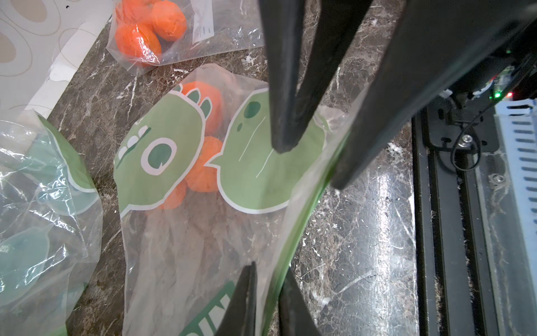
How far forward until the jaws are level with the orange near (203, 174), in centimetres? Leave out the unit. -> 11.3
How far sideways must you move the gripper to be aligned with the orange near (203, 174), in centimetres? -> left: 6.6
